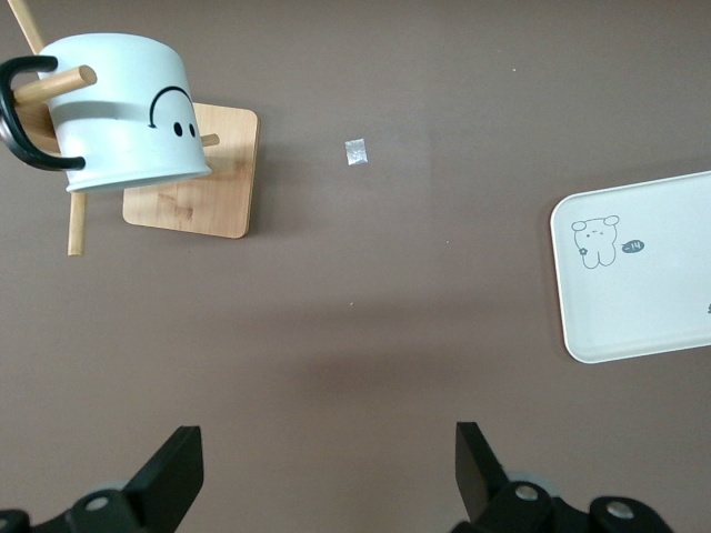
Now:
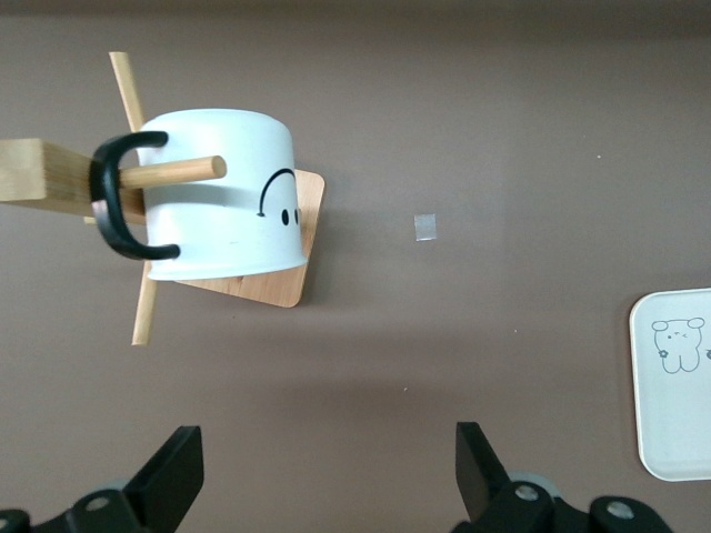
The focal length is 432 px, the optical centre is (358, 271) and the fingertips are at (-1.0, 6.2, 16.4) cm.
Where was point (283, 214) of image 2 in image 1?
[175, 126]
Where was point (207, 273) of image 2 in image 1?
[111, 178]
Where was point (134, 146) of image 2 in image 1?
[25, 68]
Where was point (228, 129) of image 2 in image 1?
[110, 50]
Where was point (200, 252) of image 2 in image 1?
[102, 161]
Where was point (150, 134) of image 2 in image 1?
[39, 58]
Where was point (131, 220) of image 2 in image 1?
[41, 141]
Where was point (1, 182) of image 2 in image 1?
out of view
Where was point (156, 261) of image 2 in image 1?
[67, 172]
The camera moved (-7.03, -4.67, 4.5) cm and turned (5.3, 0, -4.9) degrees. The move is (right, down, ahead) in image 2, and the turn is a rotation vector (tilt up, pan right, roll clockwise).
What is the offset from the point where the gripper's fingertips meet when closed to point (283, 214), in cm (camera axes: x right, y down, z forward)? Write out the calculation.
Match in image 1: (175, 126)
Lens distortion: small
With the camera's turn undone = (175, 126) rotated by (-5.3, 0, 4.9) degrees = (191, 155)
Shift in x = 191 − 283 = -92 px
Pixels from centre = 191 − 358 = -167 px
Depth = (focal length × move right − pixels from centre × move ahead) / shift = (432 × (-7.03) − (-167) × 4.5) / (-92) = (-3036.96 − (-751.5)) / (-92) = -2285.46 / (-92) = 24.8 cm
Right of the camera = (x − centre x) × depth / focal length = (283 − 358) × 24.8 / 432 = -4.3 cm
Down from the camera = (y − centre y) × depth / focal length = (214 − 271) × 24.8 / 432 = -3.3 cm
From the fingertips = (right, down, depth) − fingertips = (-4.3, -3.3, 24.8) − (-1.0, 6.2, 16.4) = (-3.3, -9.5, 8.4) cm
Would closing now pinch that exact spot? no
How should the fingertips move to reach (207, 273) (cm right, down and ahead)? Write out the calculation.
Match in image 1: (111, 178)
Lens distortion: small
With the camera's turn undone = (111, 178) rotated by (-5.3, 0, 4.9) degrees = (122, 199)
Shift in x = 122 − 207 = -85 px
Pixels from centre = 122 − 358 = -236 px
Depth = (focal length × move right − pixels from centre × move ahead) / shift = (432 × (-7.03) − (-236) × 4.5) / (-85) = (-3036.96 − (-1062)) / (-85) = -1974.96 / (-85) = 23.2 cm
Right of the camera = (x − centre x) × depth / focal length = (207 − 358) × 23.2 / 432 = -8.1 cm
Down from the camera = (y − centre y) × depth / focal length = (273 − 271) × 23.2 / 432 = 0.1 cm
From the fingertips = (right, down, depth) − fingertips = (-8.1, 0.1, 23.2) − (-1.0, 6.2, 16.4) = (-7.1, -6.1, 6.8) cm
Would closing now pinch that exact spot? no
